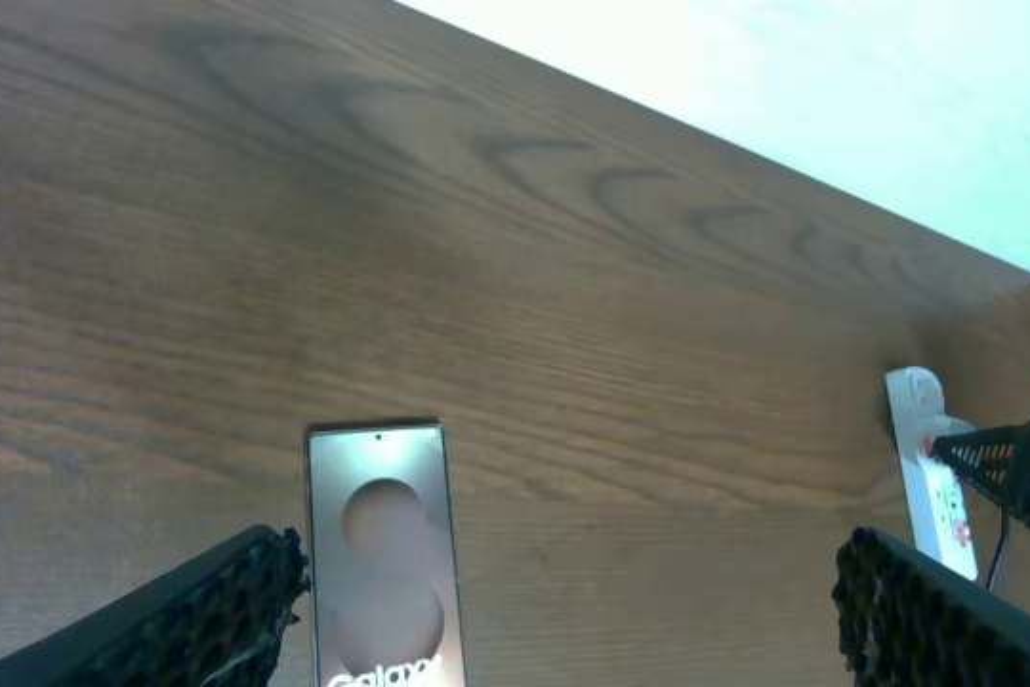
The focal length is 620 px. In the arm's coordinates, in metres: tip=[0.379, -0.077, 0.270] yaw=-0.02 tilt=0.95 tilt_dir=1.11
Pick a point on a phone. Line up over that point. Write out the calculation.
Phone: at (386, 603)
Spot straight below the gripper: (289, 577)
Offset right in the image ≈ 0.049 m
Offset up in the image ≈ -0.012 m
Image right, in the arm's axes = (cos(yaw), sin(yaw)) = (cos(-0.02), sin(-0.02)) = (1.000, -0.020)
Image up, in the arm's axes = (-sin(yaw), cos(yaw)) = (0.020, 1.000)
Move = offset right × image right + offset up × image up = 0.049 × (1.000, -0.020) + (-0.012) × (0.020, 1.000) = (0.049, -0.013) m
Goal = tip + move = (0.379, -0.077) + (0.049, -0.013) = (0.428, -0.090) m
Distance to move = √(0.049² + (-0.013)²) = 0.051 m
Lined up already (within 0.02 m)? 0.051 ≥ 0.02, so no
